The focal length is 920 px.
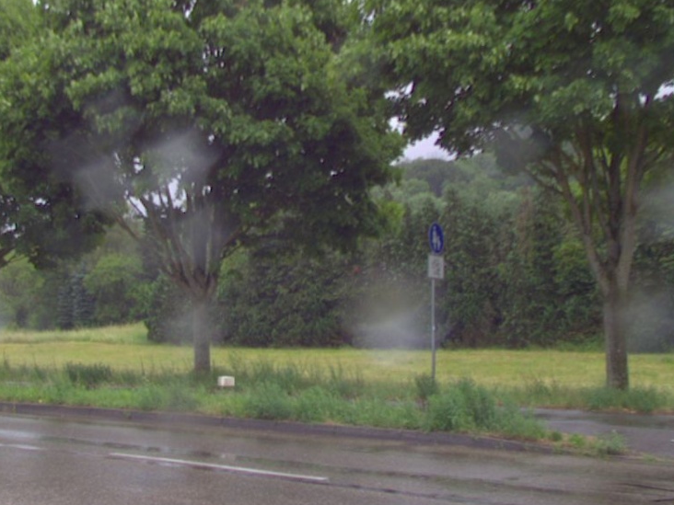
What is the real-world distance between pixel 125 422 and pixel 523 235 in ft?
127

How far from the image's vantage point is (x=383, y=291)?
53933mm

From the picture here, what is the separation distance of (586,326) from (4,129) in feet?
110

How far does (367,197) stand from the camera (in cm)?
2096

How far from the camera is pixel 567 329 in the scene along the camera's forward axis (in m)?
46.9

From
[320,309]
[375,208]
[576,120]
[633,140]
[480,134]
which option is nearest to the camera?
[576,120]

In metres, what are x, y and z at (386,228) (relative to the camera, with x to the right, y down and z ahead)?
(1.04, -0.51, 21.25)

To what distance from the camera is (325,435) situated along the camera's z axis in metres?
13.0

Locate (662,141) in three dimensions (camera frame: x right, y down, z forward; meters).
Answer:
(5.29, -1.76, 16.49)

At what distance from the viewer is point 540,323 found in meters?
48.7

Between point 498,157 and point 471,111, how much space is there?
398 centimetres

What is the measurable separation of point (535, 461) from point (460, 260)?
40550 millimetres

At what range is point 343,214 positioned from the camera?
20.7 m

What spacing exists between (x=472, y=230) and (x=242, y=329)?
15.9m

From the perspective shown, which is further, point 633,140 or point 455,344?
point 455,344

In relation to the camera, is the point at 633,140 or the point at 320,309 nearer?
the point at 633,140

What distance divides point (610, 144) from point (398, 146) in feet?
14.6

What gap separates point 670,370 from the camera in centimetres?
3417

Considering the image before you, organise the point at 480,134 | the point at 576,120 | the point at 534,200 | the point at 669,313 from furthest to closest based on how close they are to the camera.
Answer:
the point at 534,200 → the point at 669,313 → the point at 480,134 → the point at 576,120

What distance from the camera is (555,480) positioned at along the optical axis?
11.8 meters

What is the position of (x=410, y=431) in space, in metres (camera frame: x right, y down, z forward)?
(0.96, 2.36, 12.55)

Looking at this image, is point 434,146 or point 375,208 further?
point 375,208

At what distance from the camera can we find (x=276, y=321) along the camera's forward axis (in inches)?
2295
